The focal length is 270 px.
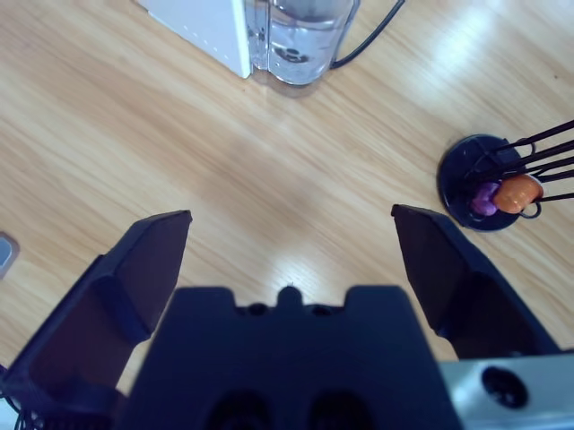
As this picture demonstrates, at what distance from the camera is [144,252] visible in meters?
0.087

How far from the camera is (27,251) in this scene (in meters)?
0.256

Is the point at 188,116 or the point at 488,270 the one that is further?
the point at 188,116

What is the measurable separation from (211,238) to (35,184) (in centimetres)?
18.2

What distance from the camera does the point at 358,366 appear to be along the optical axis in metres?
0.045

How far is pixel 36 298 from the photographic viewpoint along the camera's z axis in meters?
0.255

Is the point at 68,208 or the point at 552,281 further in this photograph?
the point at 552,281

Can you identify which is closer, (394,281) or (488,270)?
(488,270)

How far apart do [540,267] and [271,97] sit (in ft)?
1.207

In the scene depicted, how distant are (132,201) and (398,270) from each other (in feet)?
0.948

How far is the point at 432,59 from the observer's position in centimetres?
30.6

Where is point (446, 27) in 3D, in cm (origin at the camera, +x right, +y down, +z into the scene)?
(18.0, -23.6, 30.9)

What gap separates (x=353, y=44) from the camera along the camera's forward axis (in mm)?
298

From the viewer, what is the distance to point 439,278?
0.295 ft

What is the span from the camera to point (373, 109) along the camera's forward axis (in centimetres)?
29.8

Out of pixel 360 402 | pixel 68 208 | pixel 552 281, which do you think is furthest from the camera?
pixel 552 281

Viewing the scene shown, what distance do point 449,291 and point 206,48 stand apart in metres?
0.309

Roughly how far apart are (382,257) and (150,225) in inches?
9.84

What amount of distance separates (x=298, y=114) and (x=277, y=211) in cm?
10.9

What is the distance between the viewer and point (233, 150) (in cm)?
28.1

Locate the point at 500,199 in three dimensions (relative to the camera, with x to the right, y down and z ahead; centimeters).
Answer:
(19.0, -2.6, 24.4)

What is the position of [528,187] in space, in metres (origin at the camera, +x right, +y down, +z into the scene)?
(0.203, -0.034, 0.228)

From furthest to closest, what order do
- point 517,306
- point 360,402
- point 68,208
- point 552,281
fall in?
point 552,281
point 68,208
point 517,306
point 360,402
